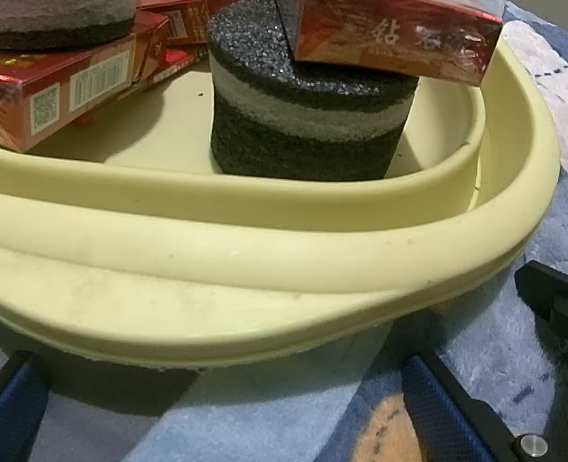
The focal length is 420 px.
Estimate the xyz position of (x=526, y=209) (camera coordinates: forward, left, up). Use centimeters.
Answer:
(9.5, -6.3, 0.5)

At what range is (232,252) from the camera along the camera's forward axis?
0.255 ft

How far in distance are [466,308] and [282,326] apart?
79 mm

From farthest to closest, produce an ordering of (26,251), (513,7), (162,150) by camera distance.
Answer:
(513,7) → (162,150) → (26,251)

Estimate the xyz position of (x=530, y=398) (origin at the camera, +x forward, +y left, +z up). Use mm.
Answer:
(106, -78, -50)

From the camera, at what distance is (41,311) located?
6.8cm

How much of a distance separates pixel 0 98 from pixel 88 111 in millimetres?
37

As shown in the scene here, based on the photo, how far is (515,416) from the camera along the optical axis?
0.102m

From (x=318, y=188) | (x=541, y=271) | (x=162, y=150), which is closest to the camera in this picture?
(x=318, y=188)

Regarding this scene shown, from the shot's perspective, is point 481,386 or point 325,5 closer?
point 325,5

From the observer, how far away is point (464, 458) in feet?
0.254

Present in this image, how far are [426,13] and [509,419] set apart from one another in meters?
0.112

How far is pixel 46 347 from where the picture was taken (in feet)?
0.333

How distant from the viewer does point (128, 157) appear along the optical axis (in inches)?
5.57

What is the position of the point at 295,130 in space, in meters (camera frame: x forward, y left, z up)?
(0.109, -0.003, 0.026)

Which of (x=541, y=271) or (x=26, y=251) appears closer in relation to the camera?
(x=26, y=251)

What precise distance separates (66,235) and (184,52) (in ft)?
0.427

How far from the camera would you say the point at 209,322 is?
72 mm

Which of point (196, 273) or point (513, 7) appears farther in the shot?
point (513, 7)

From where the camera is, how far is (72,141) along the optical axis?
0.457 feet

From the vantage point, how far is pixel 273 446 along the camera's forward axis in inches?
3.51

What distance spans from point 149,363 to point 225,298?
0.020 metres
